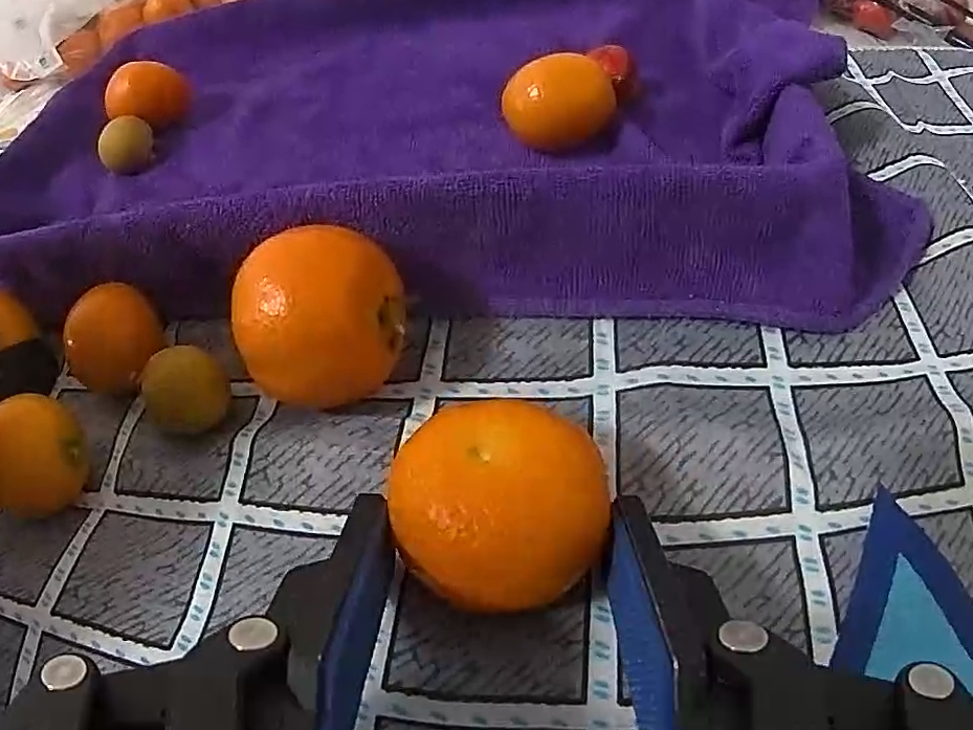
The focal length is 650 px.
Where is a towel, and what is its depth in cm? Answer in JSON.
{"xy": [383, 160], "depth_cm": 21.6}
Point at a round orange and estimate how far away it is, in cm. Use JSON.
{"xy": [499, 505], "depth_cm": 10.1}
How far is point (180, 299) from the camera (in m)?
0.172
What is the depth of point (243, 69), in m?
0.295
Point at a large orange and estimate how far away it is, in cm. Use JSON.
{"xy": [318, 314], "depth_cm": 13.2}
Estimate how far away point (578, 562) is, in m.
0.104
